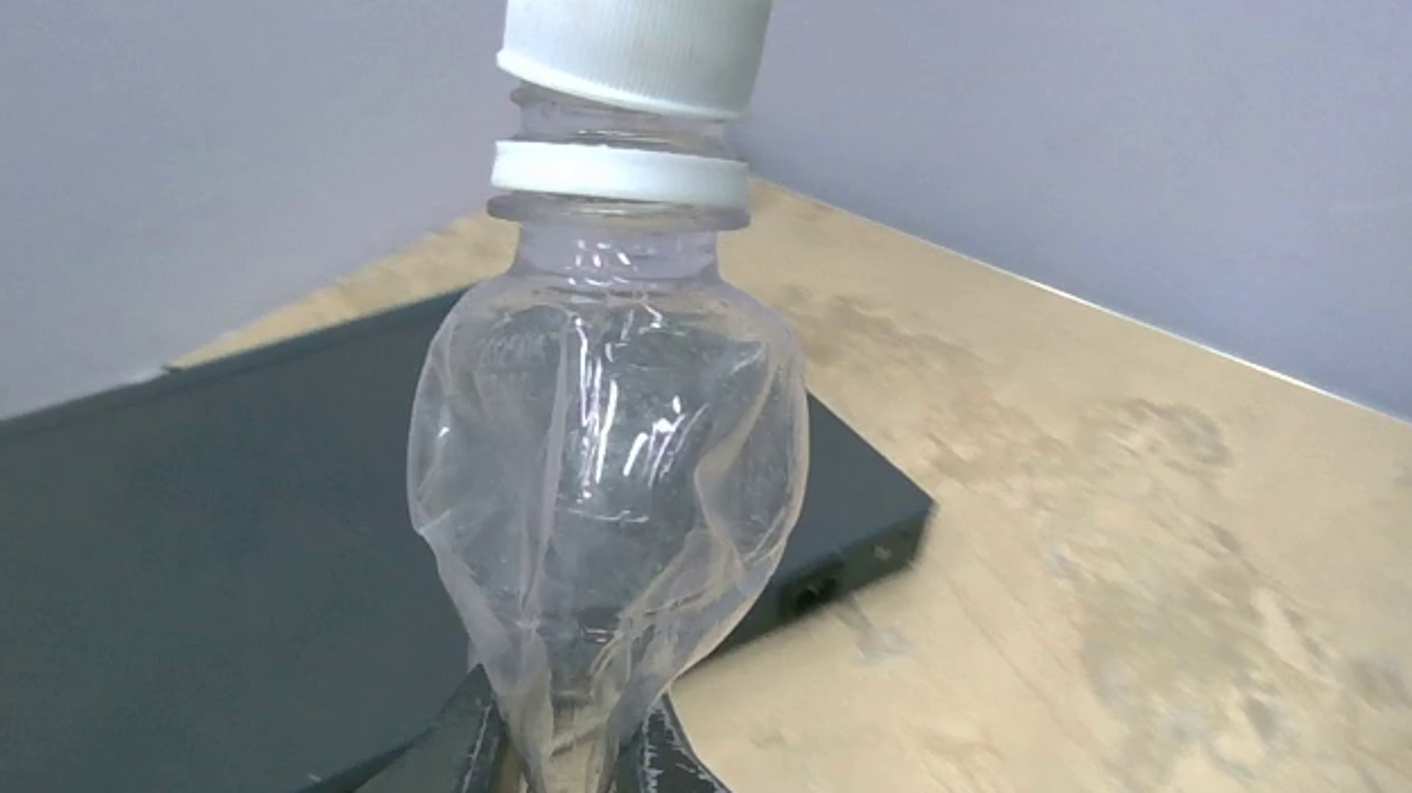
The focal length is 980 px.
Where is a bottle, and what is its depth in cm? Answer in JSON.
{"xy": [608, 403], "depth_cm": 11.1}
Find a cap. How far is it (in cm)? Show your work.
Pixel: (635, 46)
Edge pixels: (500, 51), (762, 51)
Apparent size = 762 − 500 = 262 px
True size ≈ 2.9 cm
Distance = focal length × true size ÷ apparent size = 980 × 2.9 ÷ 262 = 10.8 cm
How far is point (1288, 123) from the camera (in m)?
0.581
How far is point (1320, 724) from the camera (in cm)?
42.7
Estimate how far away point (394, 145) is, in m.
0.673
